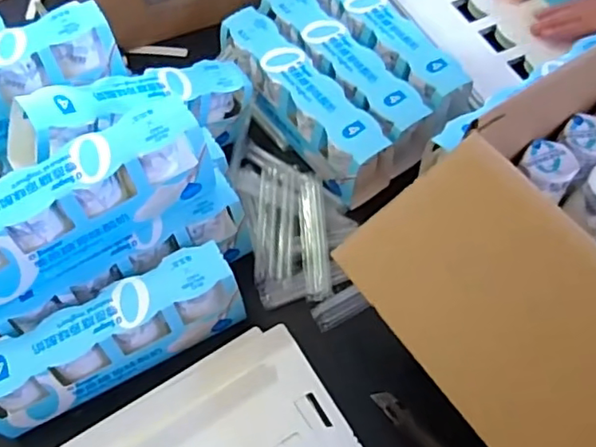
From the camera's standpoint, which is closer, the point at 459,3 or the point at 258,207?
the point at 258,207

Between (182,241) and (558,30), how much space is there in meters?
0.55

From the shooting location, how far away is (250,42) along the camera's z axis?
0.72 m

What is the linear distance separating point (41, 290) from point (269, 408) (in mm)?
255

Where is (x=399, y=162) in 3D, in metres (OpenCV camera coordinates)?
(0.121, -0.072, 0.720)

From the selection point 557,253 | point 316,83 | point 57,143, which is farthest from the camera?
point 316,83

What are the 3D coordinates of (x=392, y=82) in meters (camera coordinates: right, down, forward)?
(0.105, -0.159, 0.678)

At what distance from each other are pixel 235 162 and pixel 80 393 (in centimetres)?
32.9

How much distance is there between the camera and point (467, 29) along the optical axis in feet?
2.73

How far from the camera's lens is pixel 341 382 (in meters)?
0.60

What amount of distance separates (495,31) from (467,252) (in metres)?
0.48

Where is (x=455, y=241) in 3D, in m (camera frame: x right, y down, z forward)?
(0.124, 0.015, 0.472)

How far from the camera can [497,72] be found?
31.16 inches

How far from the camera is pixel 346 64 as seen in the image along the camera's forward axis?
69.6 cm

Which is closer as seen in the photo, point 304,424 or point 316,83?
point 304,424

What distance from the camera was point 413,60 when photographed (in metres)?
0.70

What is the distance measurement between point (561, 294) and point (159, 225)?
0.36m

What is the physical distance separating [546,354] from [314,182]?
33.8cm

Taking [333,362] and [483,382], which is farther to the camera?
[333,362]

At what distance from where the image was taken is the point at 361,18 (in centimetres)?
73.0

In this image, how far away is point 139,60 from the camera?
81.2cm

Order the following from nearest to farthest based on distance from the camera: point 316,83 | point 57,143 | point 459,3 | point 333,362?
1. point 57,143
2. point 333,362
3. point 316,83
4. point 459,3

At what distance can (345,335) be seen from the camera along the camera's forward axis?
2.059 feet
